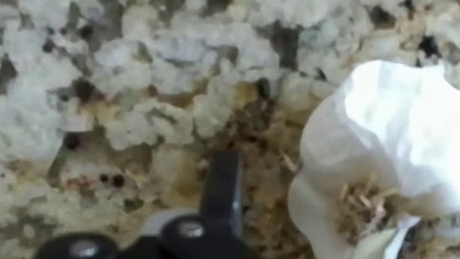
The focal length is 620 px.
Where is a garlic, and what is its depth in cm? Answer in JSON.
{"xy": [397, 161], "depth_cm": 13.3}
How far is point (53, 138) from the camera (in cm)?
17.5
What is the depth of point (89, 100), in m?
0.17
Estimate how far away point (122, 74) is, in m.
0.17
